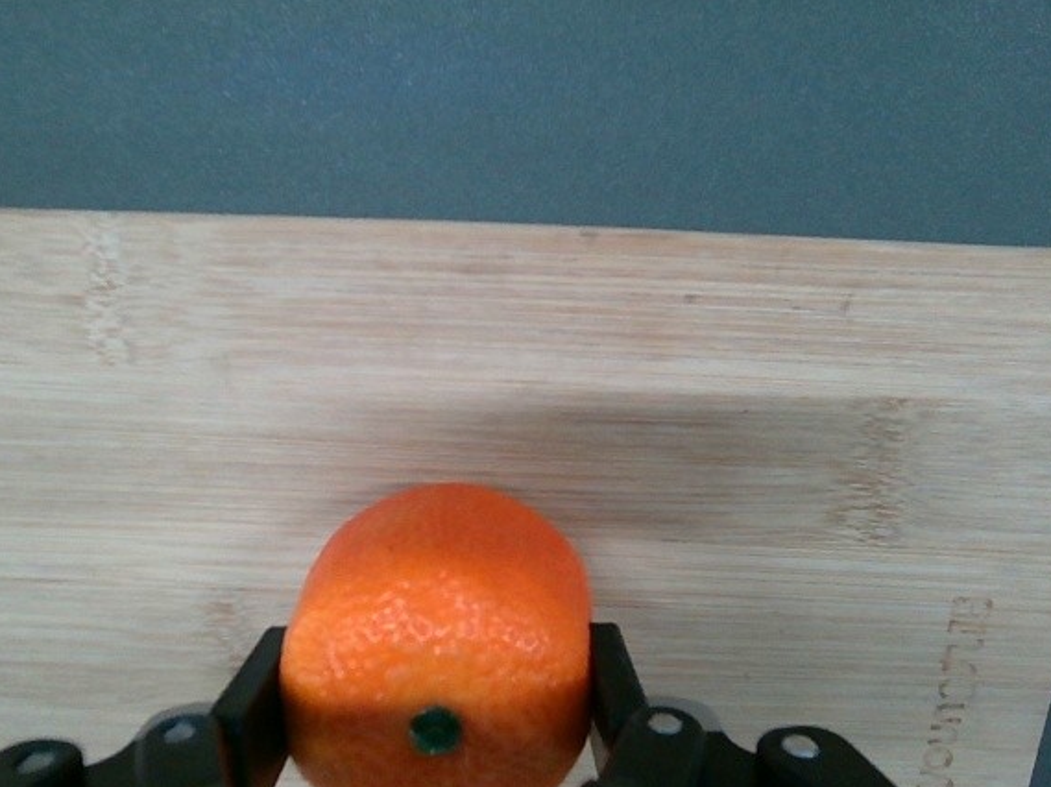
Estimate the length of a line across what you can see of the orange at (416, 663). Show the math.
Actual size ≈ 5.7 cm
Opposite edges: (281, 661), (588, 666)
Size in the image = sqrt((588 - 281)^2 + (666 - 661)^2) = 307 px
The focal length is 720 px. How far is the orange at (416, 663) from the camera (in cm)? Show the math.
Depth = focal length * actual size / size in the image = 720 * 5.7 / 307 = 13.4 cm
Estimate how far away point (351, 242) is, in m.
0.161
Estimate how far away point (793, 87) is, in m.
0.163
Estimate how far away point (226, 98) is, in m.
0.166
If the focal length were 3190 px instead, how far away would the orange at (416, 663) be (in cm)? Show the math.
Depth = focal length * actual size / size in the image = 3190 * 5.7 / 307 = 59.2 cm
